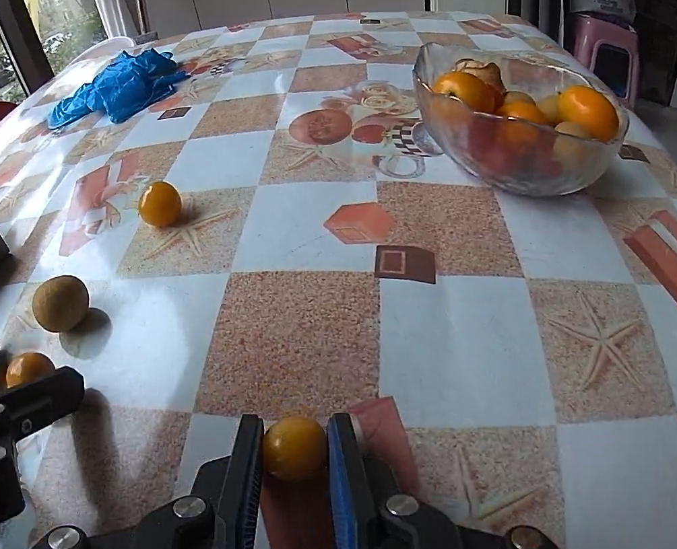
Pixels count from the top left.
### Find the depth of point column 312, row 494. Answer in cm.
11.3 cm

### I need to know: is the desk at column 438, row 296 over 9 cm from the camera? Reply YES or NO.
YES

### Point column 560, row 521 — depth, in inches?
3.9 in

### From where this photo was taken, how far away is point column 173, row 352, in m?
0.150 m

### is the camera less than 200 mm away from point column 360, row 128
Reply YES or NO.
NO

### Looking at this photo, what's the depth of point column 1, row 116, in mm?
754 mm

